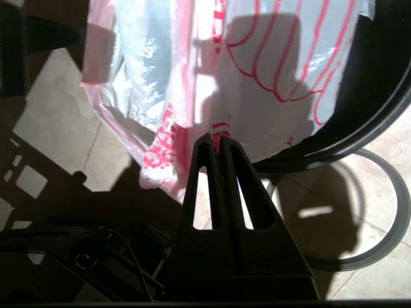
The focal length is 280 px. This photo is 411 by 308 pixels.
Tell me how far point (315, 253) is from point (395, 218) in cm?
15.9

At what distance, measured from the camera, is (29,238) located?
427 millimetres

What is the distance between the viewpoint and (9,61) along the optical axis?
20.7 centimetres

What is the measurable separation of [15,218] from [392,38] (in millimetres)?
847

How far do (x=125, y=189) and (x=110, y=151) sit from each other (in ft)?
0.30

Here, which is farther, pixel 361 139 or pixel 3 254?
pixel 3 254

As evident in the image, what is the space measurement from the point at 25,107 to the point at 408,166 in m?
0.79

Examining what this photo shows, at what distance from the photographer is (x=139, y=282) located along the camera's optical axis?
41.2 centimetres

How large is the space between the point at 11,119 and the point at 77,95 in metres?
0.19

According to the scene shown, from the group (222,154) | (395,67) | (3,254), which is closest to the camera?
(222,154)

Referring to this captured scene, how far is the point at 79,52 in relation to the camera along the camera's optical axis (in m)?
0.56

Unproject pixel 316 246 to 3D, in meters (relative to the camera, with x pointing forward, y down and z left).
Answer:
(0.563, 0.188, -0.222)

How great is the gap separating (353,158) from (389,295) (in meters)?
0.29

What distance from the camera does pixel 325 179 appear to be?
0.53 meters

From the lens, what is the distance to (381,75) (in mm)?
273

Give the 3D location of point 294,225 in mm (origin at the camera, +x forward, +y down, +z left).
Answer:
(562, 144, -178)

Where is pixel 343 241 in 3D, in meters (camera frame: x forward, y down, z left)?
(0.548, 0.171, -0.270)

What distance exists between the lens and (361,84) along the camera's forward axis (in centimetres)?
29.6

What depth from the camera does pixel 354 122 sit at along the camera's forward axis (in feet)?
0.92

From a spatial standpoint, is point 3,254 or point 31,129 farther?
point 31,129

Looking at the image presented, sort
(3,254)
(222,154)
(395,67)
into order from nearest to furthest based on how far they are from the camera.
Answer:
(222,154), (395,67), (3,254)

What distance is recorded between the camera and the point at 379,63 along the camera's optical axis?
10.86 inches

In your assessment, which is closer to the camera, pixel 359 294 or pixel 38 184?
pixel 359 294
